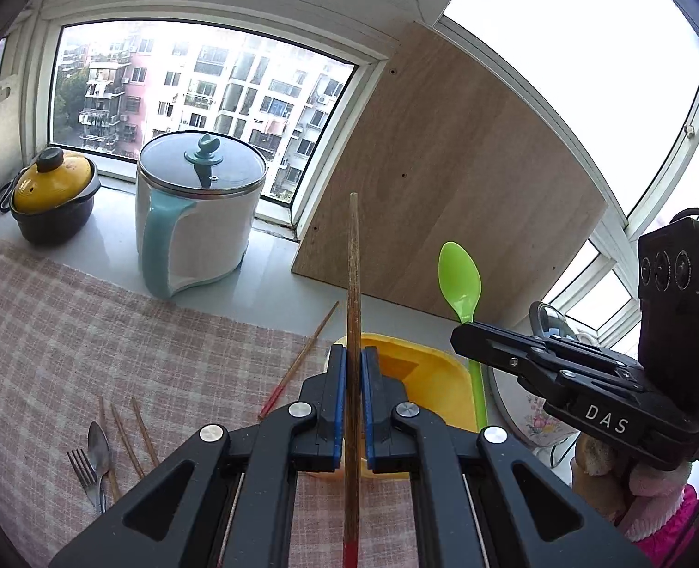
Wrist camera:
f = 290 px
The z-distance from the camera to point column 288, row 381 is 0.31 m.
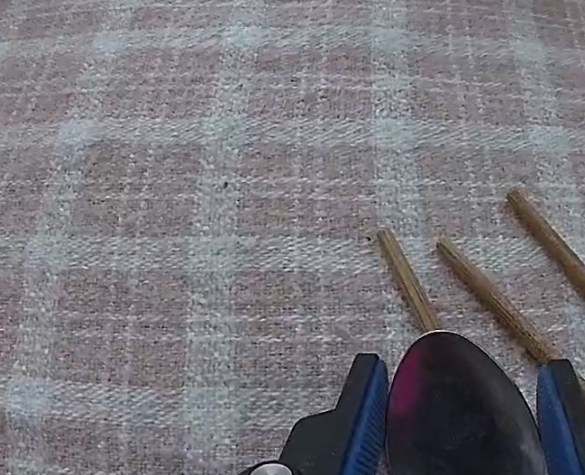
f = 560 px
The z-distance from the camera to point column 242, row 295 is 0.14 m.
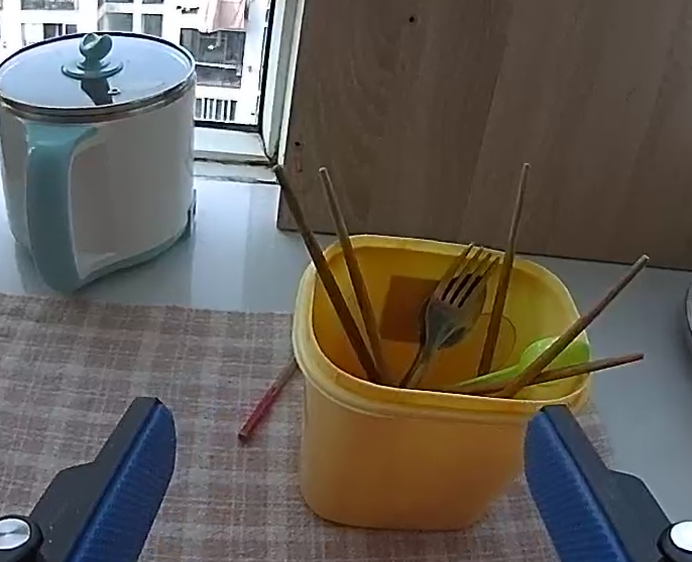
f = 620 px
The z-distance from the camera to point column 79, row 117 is 0.39 m.
